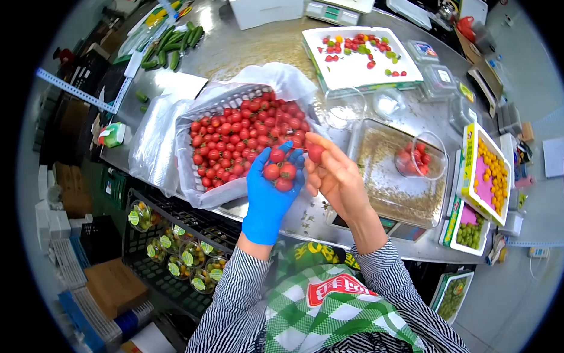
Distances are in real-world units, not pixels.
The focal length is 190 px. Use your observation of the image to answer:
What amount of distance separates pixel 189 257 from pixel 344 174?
63.1cm

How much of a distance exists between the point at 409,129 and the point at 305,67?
443mm

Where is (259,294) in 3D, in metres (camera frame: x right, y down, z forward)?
(-0.047, 0.220, 0.295)

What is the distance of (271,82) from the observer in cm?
38.9

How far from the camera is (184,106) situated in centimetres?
50.4

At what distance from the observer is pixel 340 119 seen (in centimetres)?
55.4

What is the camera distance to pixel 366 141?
1.429ft

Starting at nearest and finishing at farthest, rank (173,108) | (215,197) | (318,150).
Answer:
(318,150) < (215,197) < (173,108)

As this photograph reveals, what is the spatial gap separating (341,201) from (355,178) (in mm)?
42

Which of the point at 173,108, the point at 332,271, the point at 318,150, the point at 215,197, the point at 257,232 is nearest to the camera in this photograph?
the point at 318,150

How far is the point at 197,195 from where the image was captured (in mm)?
410

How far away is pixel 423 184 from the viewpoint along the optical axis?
1.376ft

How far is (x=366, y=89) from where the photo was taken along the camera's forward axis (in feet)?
1.71

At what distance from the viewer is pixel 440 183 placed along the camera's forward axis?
0.41 meters

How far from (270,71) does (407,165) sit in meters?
0.41

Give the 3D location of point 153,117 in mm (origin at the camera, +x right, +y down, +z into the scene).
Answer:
(-449, -200, 503)

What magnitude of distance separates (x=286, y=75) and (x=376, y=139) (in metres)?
0.28

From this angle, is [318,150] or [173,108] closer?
[318,150]

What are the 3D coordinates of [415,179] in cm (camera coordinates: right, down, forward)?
(37.1, 0.7, 42.1)

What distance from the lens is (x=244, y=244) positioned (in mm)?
294

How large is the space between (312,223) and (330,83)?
1.396ft

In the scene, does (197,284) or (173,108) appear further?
(197,284)
